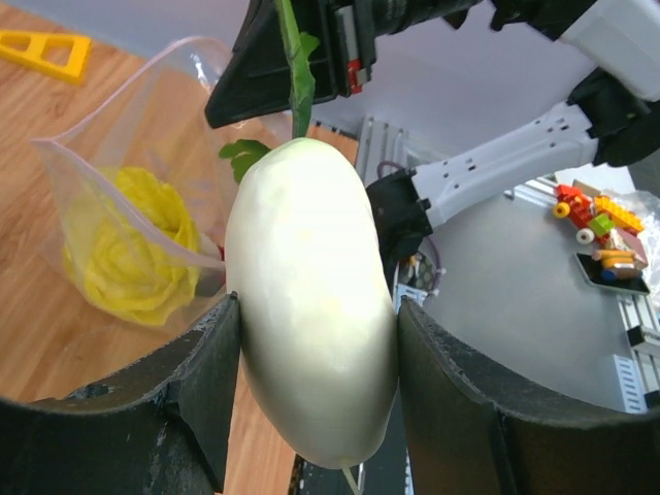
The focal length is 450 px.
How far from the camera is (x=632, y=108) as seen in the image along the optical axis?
0.445 meters

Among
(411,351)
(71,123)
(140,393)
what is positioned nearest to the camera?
(140,393)

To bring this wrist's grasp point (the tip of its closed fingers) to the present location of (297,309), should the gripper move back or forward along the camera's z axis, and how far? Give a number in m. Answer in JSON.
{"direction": "back", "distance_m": 0.019}

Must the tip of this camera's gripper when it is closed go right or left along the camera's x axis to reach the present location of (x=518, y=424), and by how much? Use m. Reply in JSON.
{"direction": "right", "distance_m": 0.026}

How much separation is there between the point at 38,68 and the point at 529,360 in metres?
0.816

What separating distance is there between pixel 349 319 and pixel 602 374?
698 millimetres

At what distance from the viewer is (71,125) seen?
1.968 feet

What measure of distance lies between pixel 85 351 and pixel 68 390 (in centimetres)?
4.1

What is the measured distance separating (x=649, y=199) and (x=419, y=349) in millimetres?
1194

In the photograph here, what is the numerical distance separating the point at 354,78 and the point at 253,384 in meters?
0.199

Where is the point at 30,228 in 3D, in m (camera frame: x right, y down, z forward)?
(-0.343, -0.022, 0.502)

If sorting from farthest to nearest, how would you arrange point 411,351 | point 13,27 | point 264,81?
point 13,27 > point 264,81 > point 411,351

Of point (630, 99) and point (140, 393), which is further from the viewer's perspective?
point (630, 99)

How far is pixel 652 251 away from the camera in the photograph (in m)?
1.013

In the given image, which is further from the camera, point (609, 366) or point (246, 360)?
point (609, 366)

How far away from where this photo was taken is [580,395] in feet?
2.080

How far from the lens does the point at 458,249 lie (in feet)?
2.344

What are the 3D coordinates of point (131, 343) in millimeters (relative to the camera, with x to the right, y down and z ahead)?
(-212, 103, 471)

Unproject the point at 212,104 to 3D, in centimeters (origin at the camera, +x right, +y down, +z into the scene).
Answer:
(-6.9, -8.4, 26.3)

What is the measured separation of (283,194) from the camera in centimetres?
15.4

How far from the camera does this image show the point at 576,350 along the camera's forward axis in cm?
68.1

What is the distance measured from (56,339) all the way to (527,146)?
53.9cm

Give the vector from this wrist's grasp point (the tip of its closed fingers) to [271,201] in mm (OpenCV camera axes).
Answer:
(-17, -35, 4)

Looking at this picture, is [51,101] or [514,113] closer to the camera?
[51,101]

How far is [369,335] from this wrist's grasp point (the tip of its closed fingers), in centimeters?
2.5

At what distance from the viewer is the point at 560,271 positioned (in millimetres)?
767

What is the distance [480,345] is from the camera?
2.047 ft
